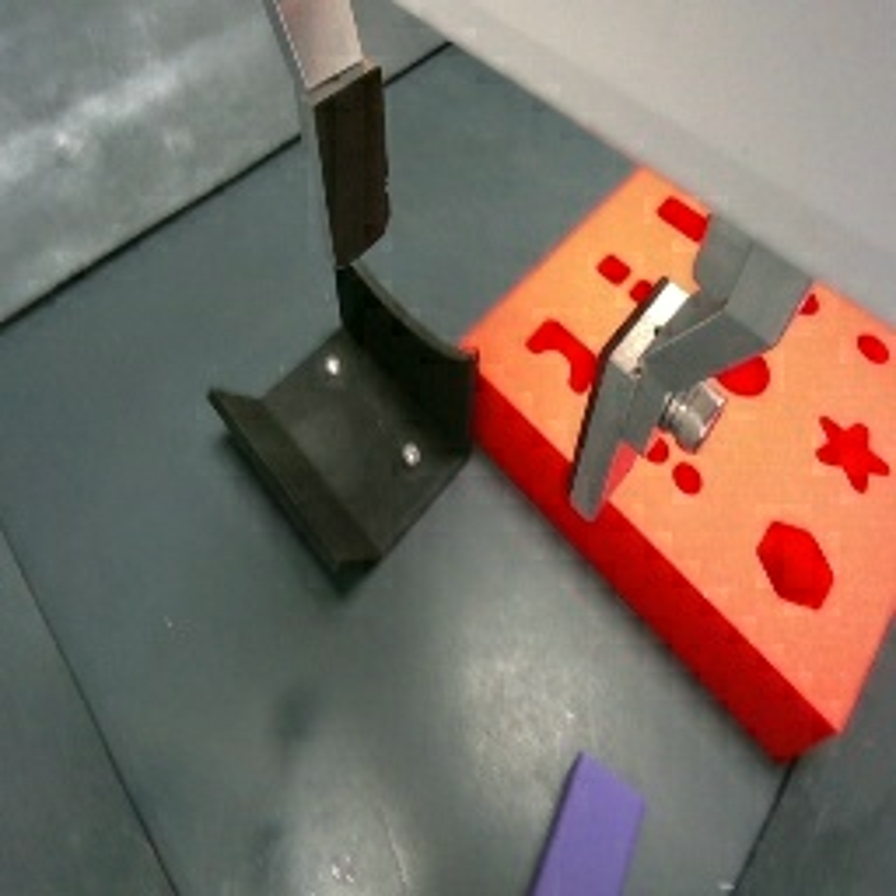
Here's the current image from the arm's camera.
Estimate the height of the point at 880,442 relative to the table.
Its height is 4.9 centimetres.
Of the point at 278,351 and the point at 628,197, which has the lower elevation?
The point at 278,351 is lower.
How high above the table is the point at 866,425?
Its height is 4.9 centimetres.
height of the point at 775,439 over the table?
It's 5.0 centimetres up.
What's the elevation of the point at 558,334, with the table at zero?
It's 4.3 centimetres up.
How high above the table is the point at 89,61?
It's 7.4 centimetres up.
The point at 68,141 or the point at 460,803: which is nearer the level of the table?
The point at 460,803 is lower.
